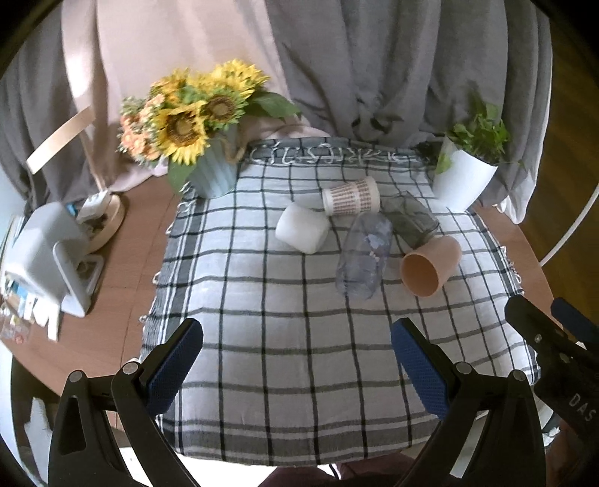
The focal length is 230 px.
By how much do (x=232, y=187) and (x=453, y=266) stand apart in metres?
0.456

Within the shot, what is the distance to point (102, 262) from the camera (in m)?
0.360

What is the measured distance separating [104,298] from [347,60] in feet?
2.180

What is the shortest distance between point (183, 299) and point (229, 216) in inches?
7.25

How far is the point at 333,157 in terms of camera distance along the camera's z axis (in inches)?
21.03

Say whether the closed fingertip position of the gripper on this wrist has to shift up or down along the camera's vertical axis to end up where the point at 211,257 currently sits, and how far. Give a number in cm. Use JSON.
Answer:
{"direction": "up", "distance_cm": 2.9}

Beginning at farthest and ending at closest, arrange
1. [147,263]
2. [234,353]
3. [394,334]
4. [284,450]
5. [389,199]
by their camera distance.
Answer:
1. [389,199]
2. [147,263]
3. [234,353]
4. [284,450]
5. [394,334]

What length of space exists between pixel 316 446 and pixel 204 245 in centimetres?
35.9

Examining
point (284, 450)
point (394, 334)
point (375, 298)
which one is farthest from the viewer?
point (375, 298)

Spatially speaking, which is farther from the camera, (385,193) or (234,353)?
(385,193)

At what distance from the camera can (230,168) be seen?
43.0 centimetres

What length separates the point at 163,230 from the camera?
41.8cm

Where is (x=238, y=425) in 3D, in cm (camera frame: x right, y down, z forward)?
(-7.3, 21.4, 22.2)

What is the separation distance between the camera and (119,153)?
0.473 m

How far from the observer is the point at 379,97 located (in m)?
0.420

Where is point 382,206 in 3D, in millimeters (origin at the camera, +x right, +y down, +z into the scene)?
(176, -98, 448)

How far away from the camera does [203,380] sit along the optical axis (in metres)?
0.255

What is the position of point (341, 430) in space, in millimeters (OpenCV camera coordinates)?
(55, 218, 220)

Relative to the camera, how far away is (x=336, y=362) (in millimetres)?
276

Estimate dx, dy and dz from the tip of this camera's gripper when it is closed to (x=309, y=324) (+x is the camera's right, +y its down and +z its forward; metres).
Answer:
(0.016, 0.062, 0.177)

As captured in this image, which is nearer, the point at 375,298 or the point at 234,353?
the point at 234,353

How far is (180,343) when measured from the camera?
0.082 metres

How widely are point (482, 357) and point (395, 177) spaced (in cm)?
44.8

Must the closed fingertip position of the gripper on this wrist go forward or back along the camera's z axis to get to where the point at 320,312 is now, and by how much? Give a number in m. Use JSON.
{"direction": "forward", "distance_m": 0.187}

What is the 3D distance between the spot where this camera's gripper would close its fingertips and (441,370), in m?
0.085

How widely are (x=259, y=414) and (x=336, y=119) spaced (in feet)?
1.953

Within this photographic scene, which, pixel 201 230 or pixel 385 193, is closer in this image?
pixel 201 230
